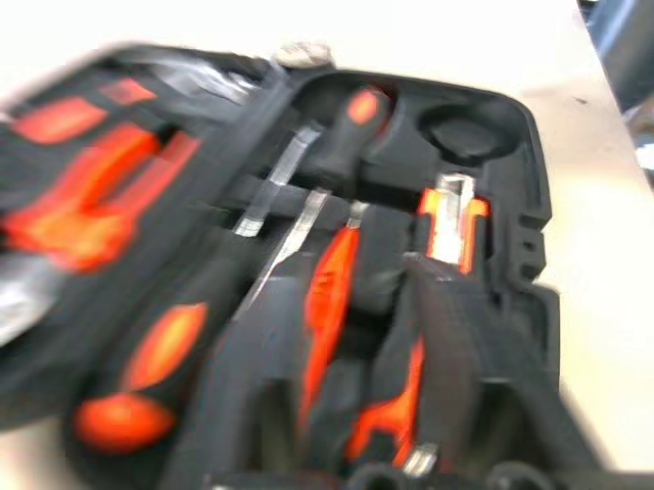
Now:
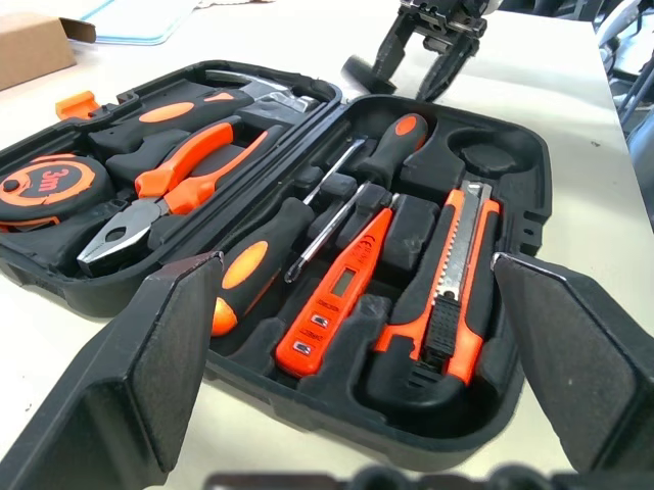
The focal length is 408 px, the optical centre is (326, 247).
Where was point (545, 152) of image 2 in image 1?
[531, 126]
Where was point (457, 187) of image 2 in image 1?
[431, 184]
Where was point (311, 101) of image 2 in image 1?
[250, 88]
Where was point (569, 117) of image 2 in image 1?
[551, 70]
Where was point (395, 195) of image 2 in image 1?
[358, 207]
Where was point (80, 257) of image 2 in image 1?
out of view
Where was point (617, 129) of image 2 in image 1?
[605, 78]
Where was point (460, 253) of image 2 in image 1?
hidden
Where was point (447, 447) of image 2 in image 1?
out of view
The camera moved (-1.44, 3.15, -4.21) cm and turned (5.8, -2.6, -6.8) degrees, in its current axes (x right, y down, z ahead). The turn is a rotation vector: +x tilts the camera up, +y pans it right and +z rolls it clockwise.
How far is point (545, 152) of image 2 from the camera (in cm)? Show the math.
Match in image 1: (531, 126)
Lens distortion: small
With the camera's turn undone = (531, 126) rotated by (-5.8, 2.6, 6.8) degrees = (561, 193)
Parallax in y = 193 - 152 = 41 px
Pixels from centre = 193 - 247 = -54 px
Depth = (focal length * move down - pixels from centre * move ahead) / parallax = (408 * 3.15 - (-54) * (-4.21)) / 41 = (1285.2 - 227.34) / 41 = 1057.86 / 41 = 25.8 cm
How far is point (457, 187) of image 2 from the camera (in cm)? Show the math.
Match in image 1: (431, 184)
Lens distortion: small
With the camera's turn undone = (431, 184) rotated by (-5.8, 2.6, 6.8) degrees = (454, 239)
Parallax in y = 239 - 187 = 52 px
Pixels from centre = 239 - 247 = -8 px
Depth = (focal length * move down - pixels from centre * move ahead) / parallax = (408 * 3.15 - (-8) * (-4.21)) / 52 = (1285.2 - 33.68) / 52 = 1251.52 / 52 = 24.1 cm
